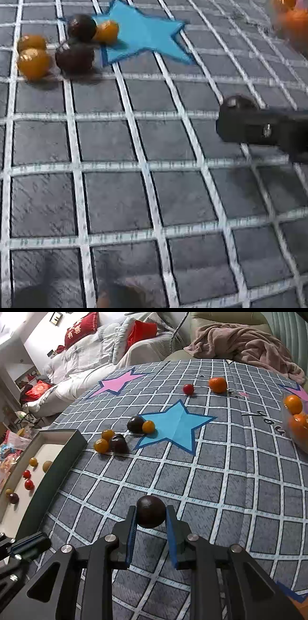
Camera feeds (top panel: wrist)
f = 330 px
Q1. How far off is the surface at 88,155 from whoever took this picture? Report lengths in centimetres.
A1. 18.5 cm or so.

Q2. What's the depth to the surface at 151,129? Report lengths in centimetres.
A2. It's about 21.1 cm away.

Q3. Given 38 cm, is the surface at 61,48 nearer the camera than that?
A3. yes

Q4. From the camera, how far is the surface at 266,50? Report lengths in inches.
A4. The depth is 13.0 in.

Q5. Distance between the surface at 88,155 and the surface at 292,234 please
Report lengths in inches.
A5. 5.3 in or so.

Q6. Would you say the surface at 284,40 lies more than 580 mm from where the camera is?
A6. no

